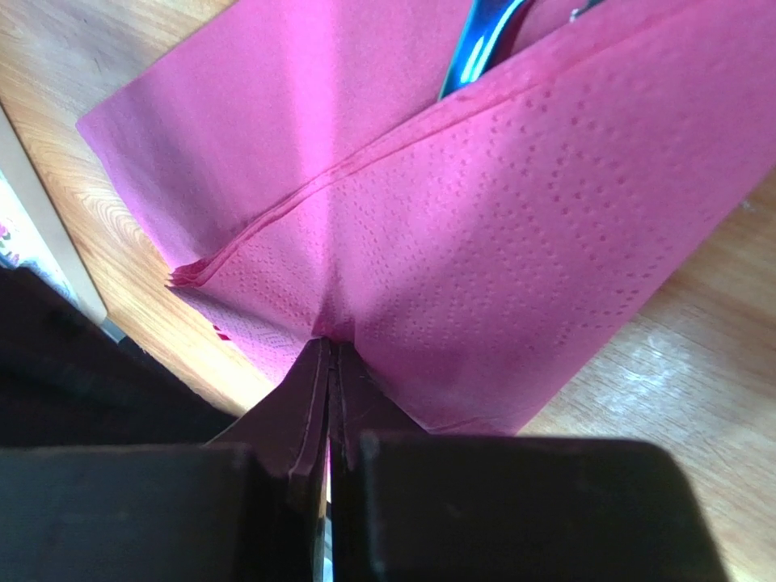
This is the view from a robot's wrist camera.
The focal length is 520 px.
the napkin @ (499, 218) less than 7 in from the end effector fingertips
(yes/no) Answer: yes
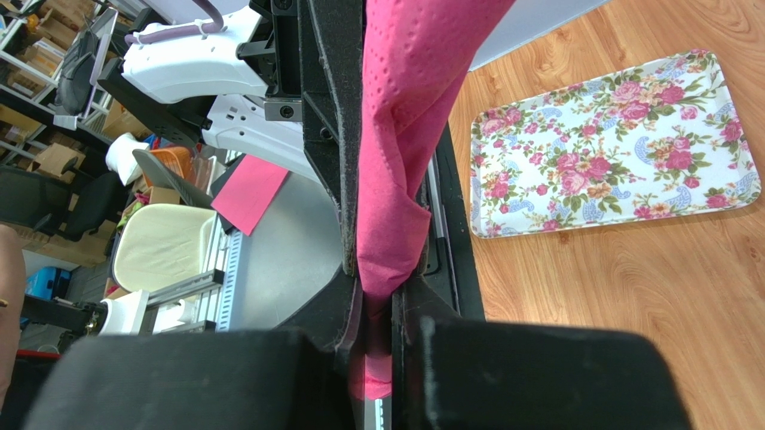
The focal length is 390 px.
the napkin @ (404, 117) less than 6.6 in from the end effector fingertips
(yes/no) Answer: yes
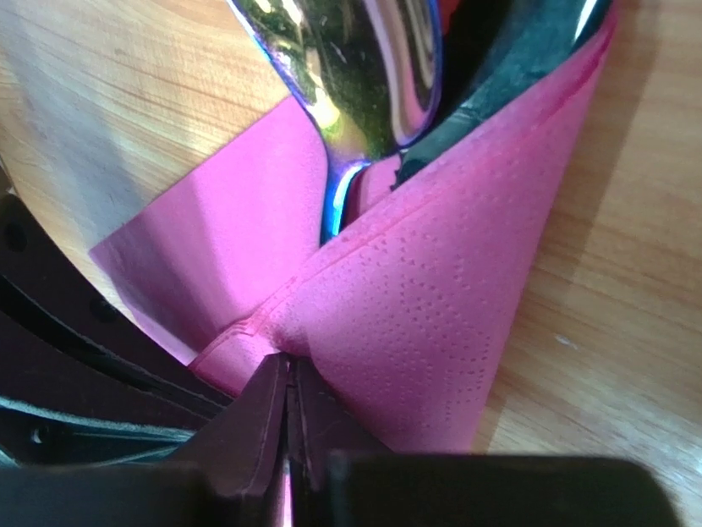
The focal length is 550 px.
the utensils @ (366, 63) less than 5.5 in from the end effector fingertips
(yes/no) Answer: yes
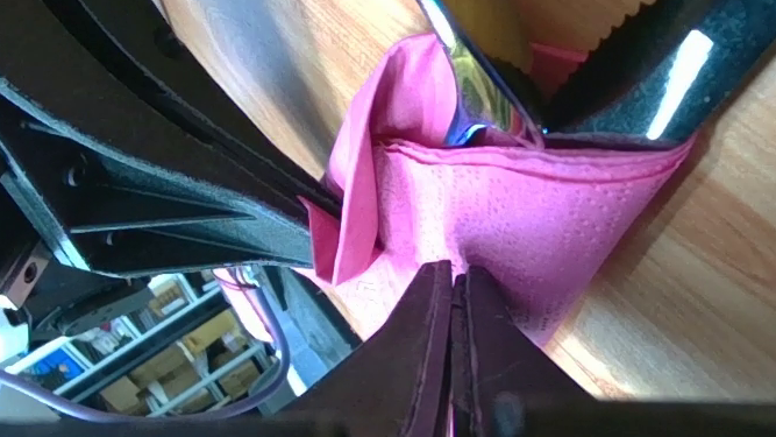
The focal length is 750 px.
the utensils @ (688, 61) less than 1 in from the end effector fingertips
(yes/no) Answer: no
